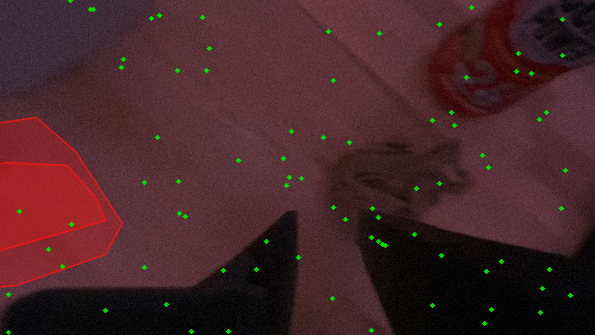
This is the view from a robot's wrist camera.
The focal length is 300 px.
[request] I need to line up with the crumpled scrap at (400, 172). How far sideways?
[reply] For the crumpled scrap at (400, 172): 0.058m right.
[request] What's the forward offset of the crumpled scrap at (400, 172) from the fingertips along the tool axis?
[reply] About 0.093m, forward only.
